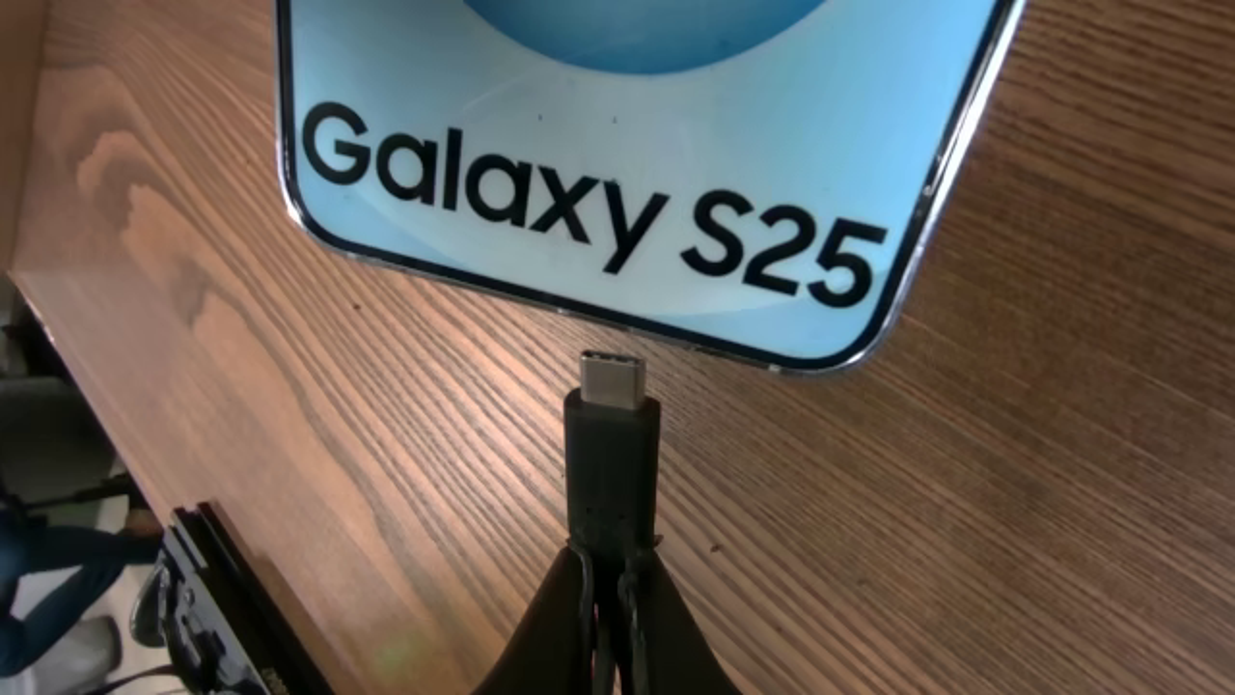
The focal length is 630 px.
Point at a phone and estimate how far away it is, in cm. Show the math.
Location: (658, 165)
Opposite edges: (284, 186), (950, 186)
Span in pixels = 950 - 284 = 666 px
True span ≈ 7.1 cm
Distance from the camera = focal length · true span / span in pixels = 630 · 7.1 / 666 = 6.7 cm
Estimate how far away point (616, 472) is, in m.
0.084
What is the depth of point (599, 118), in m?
0.062
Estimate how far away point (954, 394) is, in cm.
16.2
